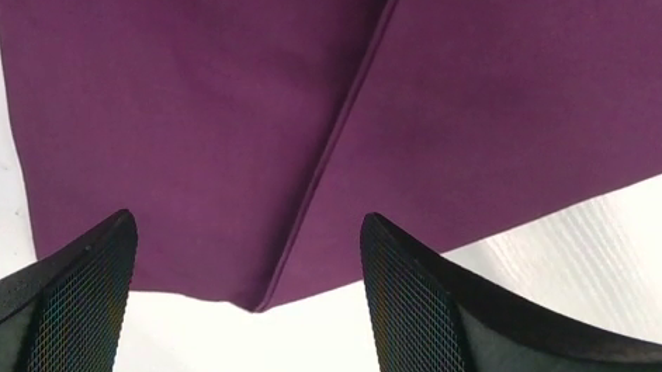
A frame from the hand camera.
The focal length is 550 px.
(1) Could you tell me how far to the left or right the large deep-purple cloth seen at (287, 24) is from the fingers in inches? Number only. Use signs: + is right.
Solution: 0.6
(2) how far ahead of the gripper tips is the large deep-purple cloth along its axis
(in inches) Number only.
Solution: 4.1
